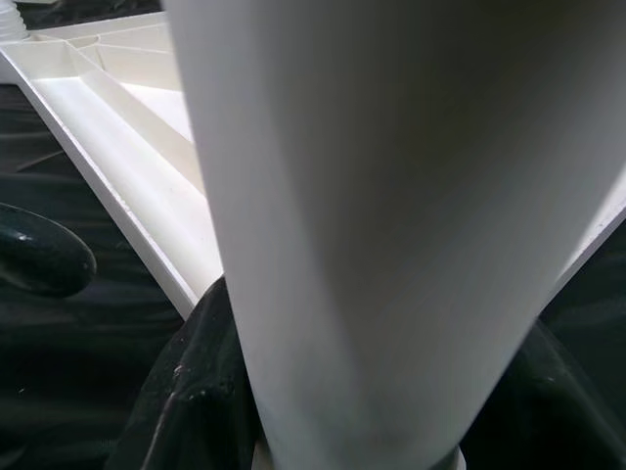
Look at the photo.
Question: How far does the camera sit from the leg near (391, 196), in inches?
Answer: Approx. 1.9 inches.

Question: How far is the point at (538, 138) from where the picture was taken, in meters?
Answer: Approx. 0.046 meters.

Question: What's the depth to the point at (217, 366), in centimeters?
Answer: Approx. 5.8 centimeters.

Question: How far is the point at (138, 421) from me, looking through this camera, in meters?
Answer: Approx. 0.054 meters.

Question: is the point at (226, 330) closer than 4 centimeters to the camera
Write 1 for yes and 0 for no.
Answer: 0

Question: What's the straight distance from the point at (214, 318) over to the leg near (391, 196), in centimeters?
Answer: Approx. 3.5 centimeters.

